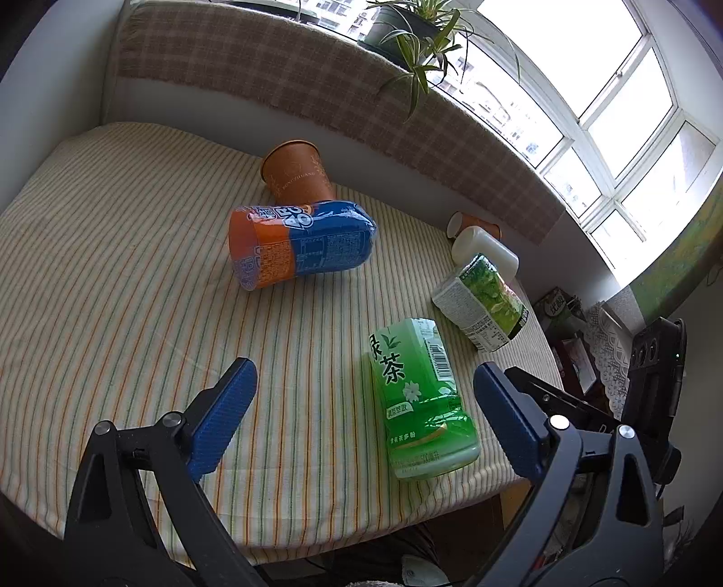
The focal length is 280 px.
Need depth of the blue-and-orange packet at (x=298, y=244) from the camera.
a: 7 cm b: 33 cm c: 20 cm d: 12 cm
c: 20 cm
Does pixel (x=416, y=166) sit beyond the 80 cm mark from the camera?
a: No b: Yes
a: No
For this image, is the camera closer to the green tea bottle at (x=420, y=398) or not, when compared with the orange paper cup at (x=296, y=174)?
a: No b: Yes
b: Yes
I want to know how far pixel (x=291, y=202) is from the camera.
a: 8 cm b: 5 cm c: 26 cm d: 14 cm
c: 26 cm
Tell me the distance from the viewpoint to pixel (x=384, y=336).
a: 12 cm b: 7 cm c: 21 cm
c: 21 cm
